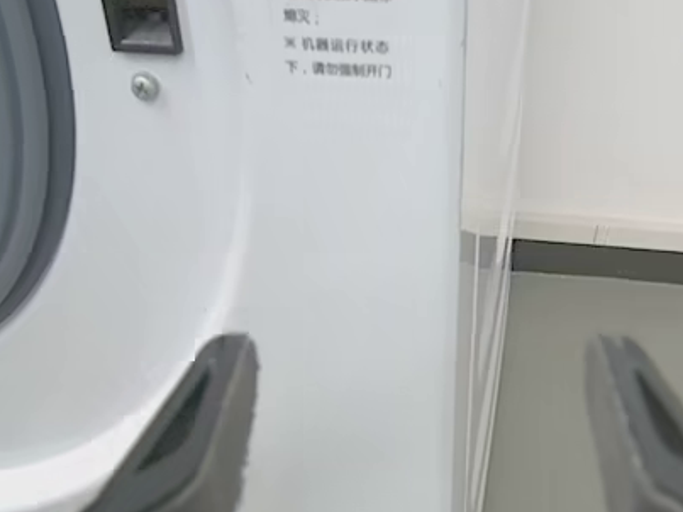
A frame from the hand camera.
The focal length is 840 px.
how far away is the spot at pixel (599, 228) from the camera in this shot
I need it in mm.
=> Somewhere near 905 mm.
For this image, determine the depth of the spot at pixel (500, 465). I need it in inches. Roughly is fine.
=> I'd estimate 28 in.
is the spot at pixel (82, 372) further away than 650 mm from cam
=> No
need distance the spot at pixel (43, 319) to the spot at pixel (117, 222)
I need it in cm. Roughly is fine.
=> 7 cm or so.
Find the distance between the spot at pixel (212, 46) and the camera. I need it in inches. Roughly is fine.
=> The depth is 10 in.
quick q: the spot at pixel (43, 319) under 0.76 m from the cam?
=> Yes
